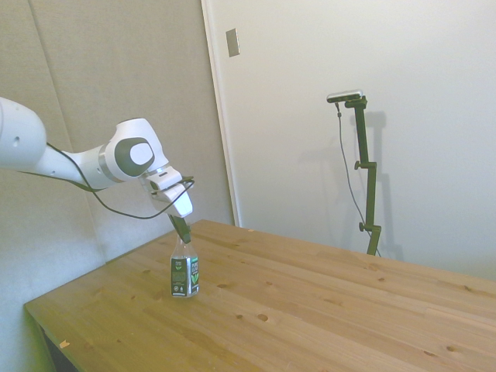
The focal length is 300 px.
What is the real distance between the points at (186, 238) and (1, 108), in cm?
49.9
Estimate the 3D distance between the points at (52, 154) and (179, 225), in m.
0.333
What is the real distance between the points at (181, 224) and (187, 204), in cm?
10.3
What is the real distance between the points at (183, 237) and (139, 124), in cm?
31.3
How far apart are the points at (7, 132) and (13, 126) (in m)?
0.012
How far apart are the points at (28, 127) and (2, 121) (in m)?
0.033
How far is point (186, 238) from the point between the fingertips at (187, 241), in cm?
1.7
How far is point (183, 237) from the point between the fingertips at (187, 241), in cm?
2.5
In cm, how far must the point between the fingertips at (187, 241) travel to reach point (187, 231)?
3.4
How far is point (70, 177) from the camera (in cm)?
65.8
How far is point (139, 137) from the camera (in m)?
0.697
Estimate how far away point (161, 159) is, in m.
0.755
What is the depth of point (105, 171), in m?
0.653
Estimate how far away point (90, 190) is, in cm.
70.8
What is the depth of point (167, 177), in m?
0.725
